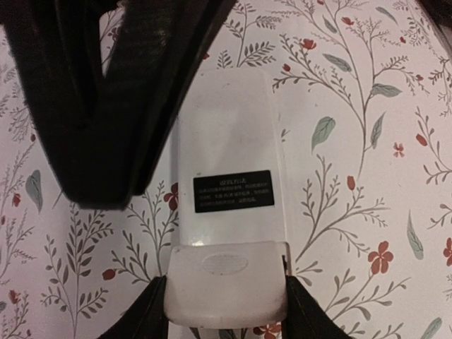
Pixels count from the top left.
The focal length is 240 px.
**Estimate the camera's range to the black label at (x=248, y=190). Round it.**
4 inches.

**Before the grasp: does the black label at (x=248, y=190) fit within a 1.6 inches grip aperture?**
Yes.

